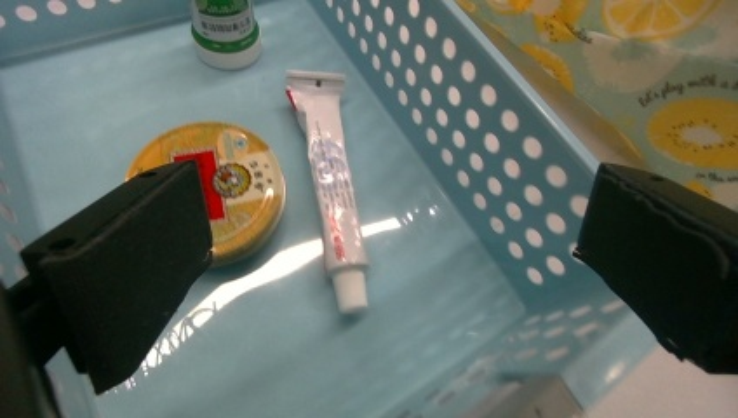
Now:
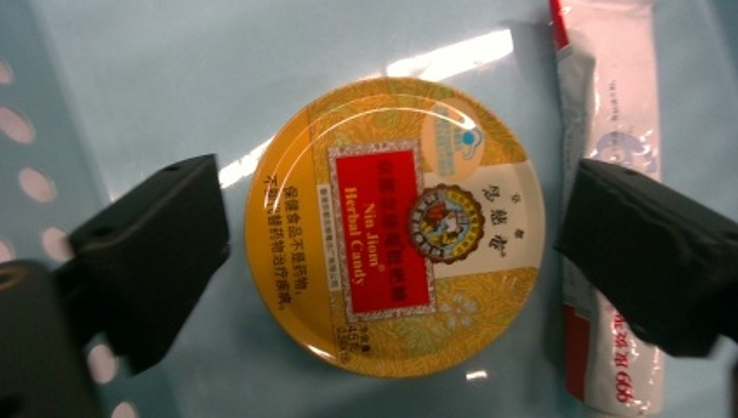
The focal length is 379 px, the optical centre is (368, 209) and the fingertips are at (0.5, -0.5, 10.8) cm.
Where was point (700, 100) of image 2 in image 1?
[381, 134]
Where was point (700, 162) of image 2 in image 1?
[385, 160]
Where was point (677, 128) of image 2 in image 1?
[371, 147]
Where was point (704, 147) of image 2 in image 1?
[387, 154]
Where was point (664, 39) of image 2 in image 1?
[358, 111]
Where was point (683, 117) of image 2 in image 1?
[373, 142]
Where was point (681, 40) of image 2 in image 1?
[367, 112]
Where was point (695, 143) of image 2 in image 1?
[382, 153]
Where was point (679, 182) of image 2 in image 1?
[377, 170]
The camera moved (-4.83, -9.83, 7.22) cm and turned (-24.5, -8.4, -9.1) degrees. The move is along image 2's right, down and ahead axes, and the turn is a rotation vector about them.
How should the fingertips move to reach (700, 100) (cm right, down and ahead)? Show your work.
Same point in image 1: (381, 134)
Lens distortion: small
With the camera's turn undone = (381, 134) rotated by (24.5, 8.4, 9.1) degrees = (476, -58)
Shift in x = 476 - 700 = -224 px
Pixels from centre = 476 - 368 = 108 px
Depth = (focal length · move right - pixels from centre · move ahead) / shift = (379 · (-4.83) - 108 · 7.22) / (-224) = (-1830.57 - 779.76) / (-224) = -2610.33 / (-224) = 11.7 cm
Right of the camera = (x - centre x) · depth / focal length = (700 - 368) · 11.7 / 379 = 10.2 cm
Down from the camera = (y - centre y) · depth / focal length = (100 - 209) · 11.7 / 379 = -3.4 cm
Offset = (right, down, depth) - fingertips = (10.2, -3.4, 11.7) - (0.5, -0.5, 10.8) = (9.7, -2.9, 0.9) cm
Between the fingers? no
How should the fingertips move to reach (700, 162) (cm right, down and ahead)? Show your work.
Same point in image 1: (385, 160)
Lens distortion: small
With the camera's turn undone = (385, 160) rotated by (24.5, 8.4, 9.1) degrees = (474, -20)
Shift in x = 474 - 700 = -226 px
Pixels from centre = 474 - 368 = 106 px
Depth = (focal length · move right - pixels from centre · move ahead) / shift = (379 · (-4.83) - 106 · 7.22) / (-226) = (-1830.57 - 765.32) / (-226) = -2595.89 / (-226) = 11.5 cm
Right of the camera = (x - centre x) · depth / focal length = (700 - 368) · 11.5 / 379 = 10.1 cm
Down from the camera = (y - centre y) · depth / focal length = (162 - 209) · 11.5 / 379 = -1.4 cm
Offset = (right, down, depth) - fingertips = (10.1, -1.4, 11.5) - (0.5, -0.5, 10.8) = (9.6, -0.9, 0.7) cm
Between the fingers? no
